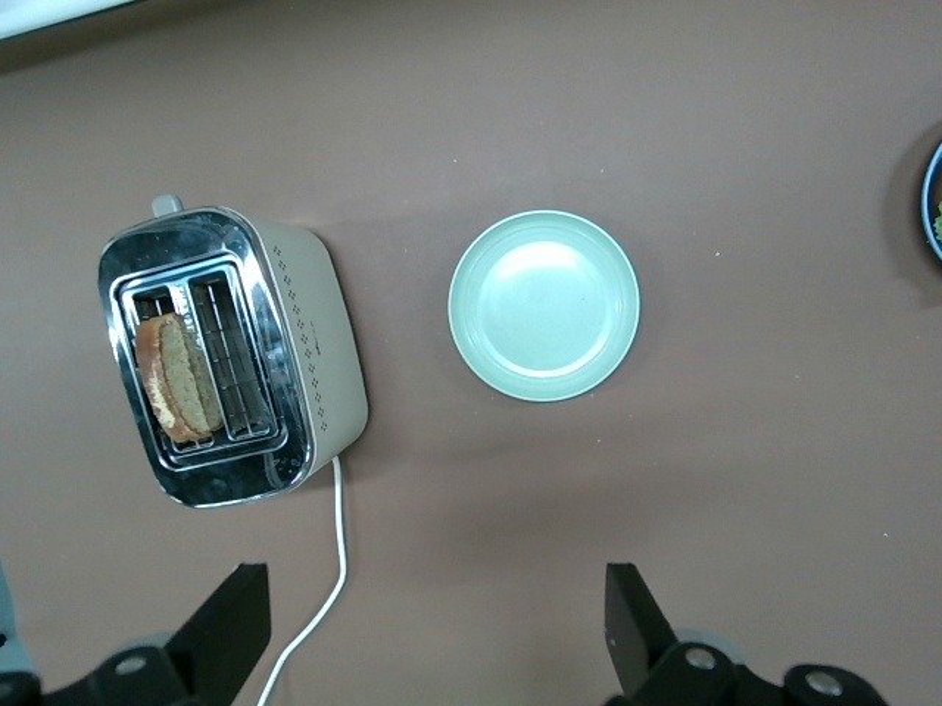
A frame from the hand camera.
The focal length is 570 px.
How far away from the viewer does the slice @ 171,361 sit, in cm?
That's 44.3 cm.
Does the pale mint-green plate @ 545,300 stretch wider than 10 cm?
Yes
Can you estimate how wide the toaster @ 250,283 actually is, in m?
Best guess: 0.216 m.
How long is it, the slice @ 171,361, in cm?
10.3 cm end to end.
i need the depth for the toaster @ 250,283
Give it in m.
Close to 0.461 m.
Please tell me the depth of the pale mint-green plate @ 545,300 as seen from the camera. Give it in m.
0.609 m.
